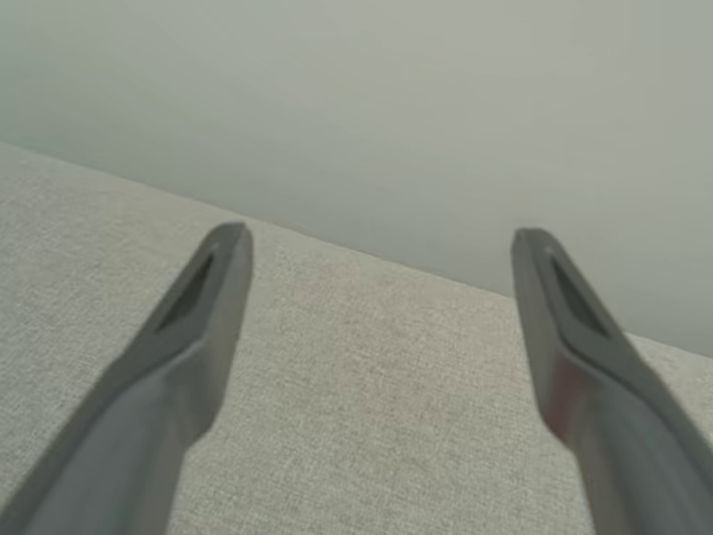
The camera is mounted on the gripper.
how far past point [550, 393] is point [438, 331], depth-wise
I need it in mm. 341 mm
camera to point [182, 365] distance pls
I need it in mm. 84 mm
Tell me the distance between the camera and point [16, 199]. I need it in mm. 459 mm
Where along the depth axis is point [26, 312], counting from the camera (mm)? 379 mm
What distance is there between point [182, 365] and point [539, 18] (mm)? 493 mm
Estimate the distance from the camera to point [466, 309]. I need it in mm. 450 mm
Quick one: depth of point [539, 18] (mm)? 498 mm
